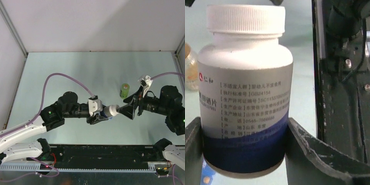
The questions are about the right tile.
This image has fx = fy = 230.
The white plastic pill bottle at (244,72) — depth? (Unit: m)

Its depth is about 0.096m.

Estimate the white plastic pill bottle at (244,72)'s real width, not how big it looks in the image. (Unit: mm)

My estimate is 45mm.

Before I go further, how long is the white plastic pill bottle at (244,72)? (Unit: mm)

It's 84mm long.

